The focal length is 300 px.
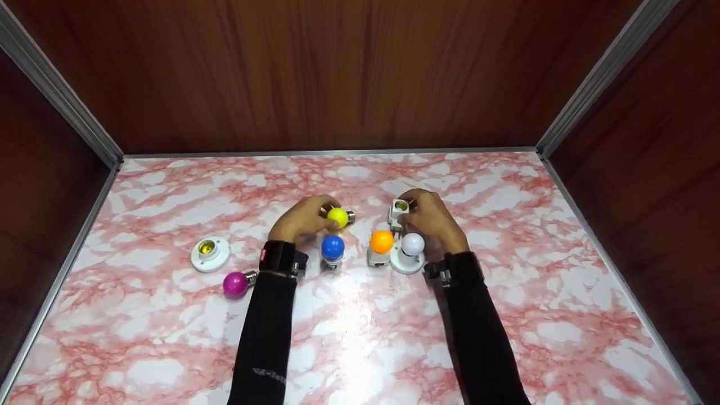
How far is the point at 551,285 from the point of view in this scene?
0.612m

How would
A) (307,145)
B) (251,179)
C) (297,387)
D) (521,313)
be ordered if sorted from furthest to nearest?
(307,145) → (251,179) → (521,313) → (297,387)

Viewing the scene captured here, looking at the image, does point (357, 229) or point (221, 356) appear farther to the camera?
point (357, 229)

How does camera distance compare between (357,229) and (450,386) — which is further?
(357,229)

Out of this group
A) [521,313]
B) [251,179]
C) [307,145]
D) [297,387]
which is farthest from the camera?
[307,145]

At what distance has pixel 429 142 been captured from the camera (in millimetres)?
851

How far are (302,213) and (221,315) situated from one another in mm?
237

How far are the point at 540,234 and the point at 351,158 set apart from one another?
0.490 meters

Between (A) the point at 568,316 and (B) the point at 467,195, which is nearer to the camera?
(A) the point at 568,316

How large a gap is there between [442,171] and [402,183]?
0.121 metres

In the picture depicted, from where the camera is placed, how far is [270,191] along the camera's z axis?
0.706 meters

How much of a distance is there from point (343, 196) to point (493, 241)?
358 millimetres

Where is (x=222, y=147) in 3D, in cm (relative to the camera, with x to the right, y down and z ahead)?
(-35.4, -15.4, 79.7)

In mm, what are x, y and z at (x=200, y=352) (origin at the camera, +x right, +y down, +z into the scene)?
(-261, 249, 501)

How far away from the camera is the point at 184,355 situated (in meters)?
0.496

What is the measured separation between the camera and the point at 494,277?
2.020ft

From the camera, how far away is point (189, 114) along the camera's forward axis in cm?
70.4

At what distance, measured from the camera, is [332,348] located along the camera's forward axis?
1.700ft

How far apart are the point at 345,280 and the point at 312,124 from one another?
408mm

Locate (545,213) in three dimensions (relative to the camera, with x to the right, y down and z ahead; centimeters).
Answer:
(46.7, 2.1, 72.3)

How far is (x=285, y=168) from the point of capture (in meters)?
0.754

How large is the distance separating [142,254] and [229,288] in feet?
0.696

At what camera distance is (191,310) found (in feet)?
1.769
